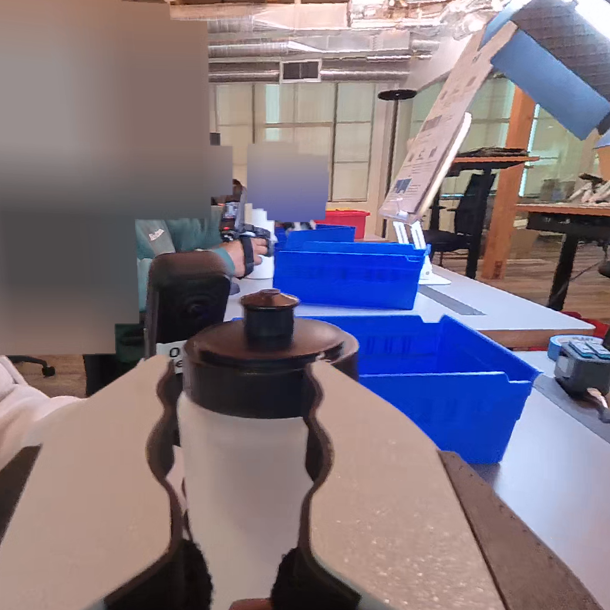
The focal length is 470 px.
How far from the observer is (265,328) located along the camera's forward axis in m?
0.166

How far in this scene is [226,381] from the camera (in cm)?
14.8

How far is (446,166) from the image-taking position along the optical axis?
1.117 m

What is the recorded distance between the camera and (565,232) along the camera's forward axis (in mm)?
2876

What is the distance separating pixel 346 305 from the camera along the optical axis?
98.9 centimetres

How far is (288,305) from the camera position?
0.546 feet

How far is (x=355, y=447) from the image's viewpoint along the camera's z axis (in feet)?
0.303

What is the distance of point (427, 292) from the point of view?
1.135 m

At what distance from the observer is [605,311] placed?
12.774 feet
